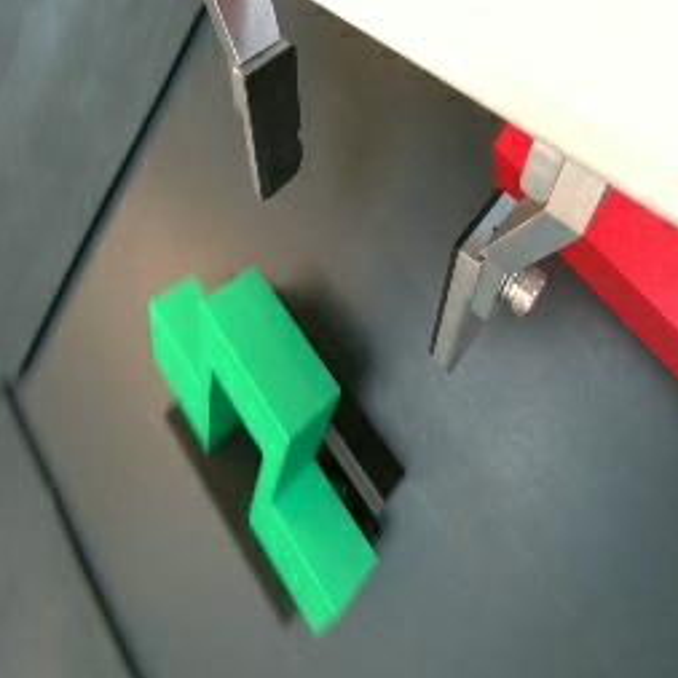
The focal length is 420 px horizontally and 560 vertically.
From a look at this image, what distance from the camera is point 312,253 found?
262 millimetres

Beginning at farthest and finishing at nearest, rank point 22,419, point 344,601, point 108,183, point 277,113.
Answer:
1. point 22,419
2. point 108,183
3. point 344,601
4. point 277,113

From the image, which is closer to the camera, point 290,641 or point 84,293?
point 290,641

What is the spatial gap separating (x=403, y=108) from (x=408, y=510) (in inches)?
6.85

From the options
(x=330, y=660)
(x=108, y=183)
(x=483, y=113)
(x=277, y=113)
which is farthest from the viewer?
(x=108, y=183)

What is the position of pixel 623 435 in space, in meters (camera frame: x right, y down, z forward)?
(0.137, 0.035, 0.202)

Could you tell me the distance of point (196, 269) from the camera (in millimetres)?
294

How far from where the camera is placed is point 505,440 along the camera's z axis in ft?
0.726

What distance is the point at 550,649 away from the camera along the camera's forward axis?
0.697ft

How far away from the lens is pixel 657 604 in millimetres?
197

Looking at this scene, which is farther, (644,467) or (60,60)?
(60,60)

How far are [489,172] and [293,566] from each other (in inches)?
7.34

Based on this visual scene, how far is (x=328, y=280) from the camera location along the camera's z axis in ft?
0.847

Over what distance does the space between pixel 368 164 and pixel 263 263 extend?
0.082 meters

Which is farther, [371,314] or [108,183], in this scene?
[108,183]

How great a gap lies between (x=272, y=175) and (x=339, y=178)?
0.105m

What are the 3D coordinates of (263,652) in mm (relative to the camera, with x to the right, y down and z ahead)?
(-49, 154, 272)

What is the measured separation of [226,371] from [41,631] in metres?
0.255

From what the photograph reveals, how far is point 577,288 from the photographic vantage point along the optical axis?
0.688 ft

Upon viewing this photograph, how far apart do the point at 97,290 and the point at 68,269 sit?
0.121 feet

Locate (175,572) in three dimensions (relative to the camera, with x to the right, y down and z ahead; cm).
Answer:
(-11.8, 12.6, 29.8)

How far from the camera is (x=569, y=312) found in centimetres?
21.1

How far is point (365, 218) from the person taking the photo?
250 mm
